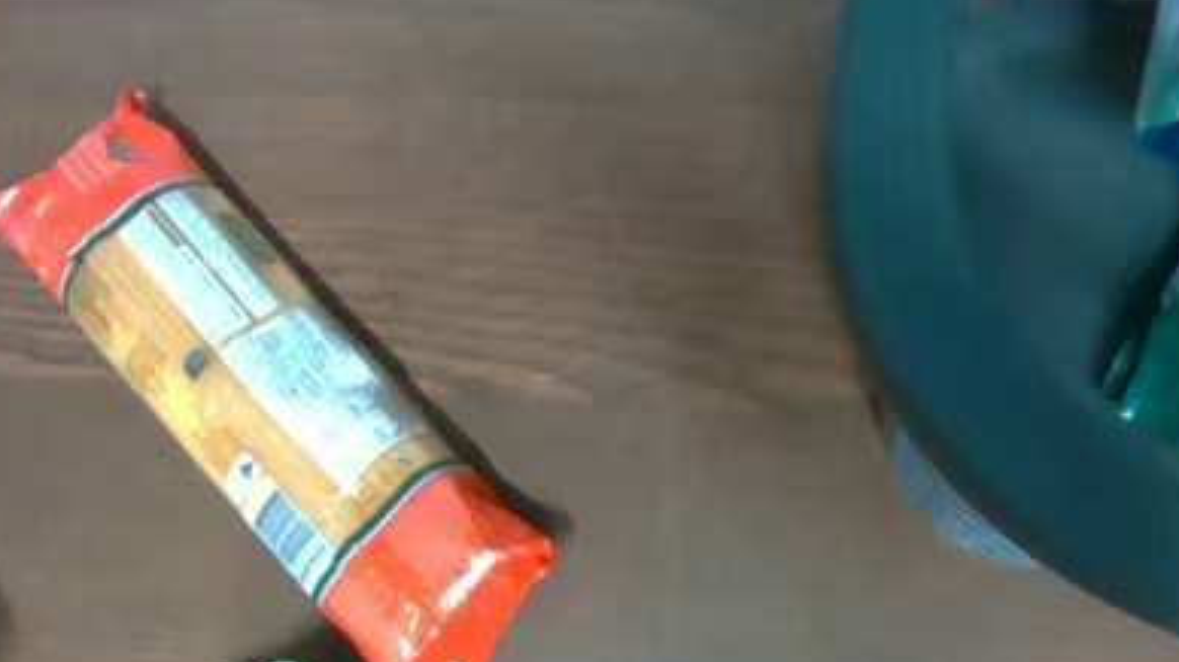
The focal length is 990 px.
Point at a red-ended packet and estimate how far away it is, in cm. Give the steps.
Position in the image: (393, 535)
Edge pixels: (202, 469), (354, 338)
Span in pixels = √((354 − 202)² + (469 − 338)²) = 201 px
Real span ≈ 8.1 cm
Depth = focal length × real span ÷ span in pixels = 990 × 8.1 ÷ 201 = 39.9 cm
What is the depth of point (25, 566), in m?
0.42
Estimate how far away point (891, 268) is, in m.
0.13
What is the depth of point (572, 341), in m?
0.43
